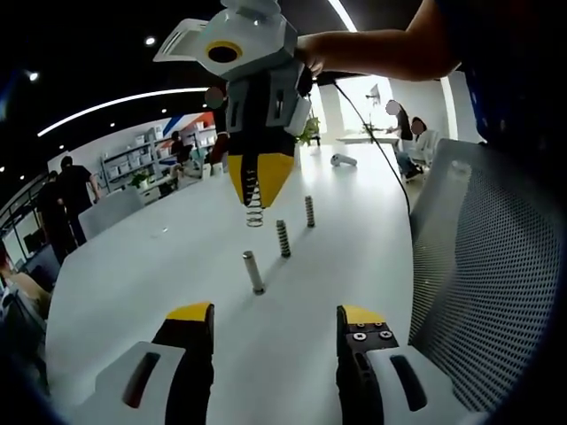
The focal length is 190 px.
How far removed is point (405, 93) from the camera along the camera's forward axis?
2798 millimetres

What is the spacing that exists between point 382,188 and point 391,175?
6.18 inches

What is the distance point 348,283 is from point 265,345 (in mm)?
120

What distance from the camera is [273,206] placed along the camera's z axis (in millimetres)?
488

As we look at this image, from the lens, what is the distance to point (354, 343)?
0.210ft

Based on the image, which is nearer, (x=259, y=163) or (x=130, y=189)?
(x=259, y=163)

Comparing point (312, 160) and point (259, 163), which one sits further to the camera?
point (312, 160)

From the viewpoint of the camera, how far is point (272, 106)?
0.132 m

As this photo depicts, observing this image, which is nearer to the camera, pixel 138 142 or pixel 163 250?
pixel 163 250

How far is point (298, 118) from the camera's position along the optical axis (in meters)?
0.127

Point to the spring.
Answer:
[254, 198]

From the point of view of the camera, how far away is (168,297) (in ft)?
0.739

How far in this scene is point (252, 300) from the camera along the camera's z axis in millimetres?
209

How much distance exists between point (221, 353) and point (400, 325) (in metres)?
0.179

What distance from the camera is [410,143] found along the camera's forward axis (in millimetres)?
2685

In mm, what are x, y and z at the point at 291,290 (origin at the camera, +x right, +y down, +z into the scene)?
(14, 85, 215)

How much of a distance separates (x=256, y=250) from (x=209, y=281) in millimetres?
95

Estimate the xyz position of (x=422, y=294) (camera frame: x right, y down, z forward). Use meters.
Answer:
(0.166, 0.087, 0.160)
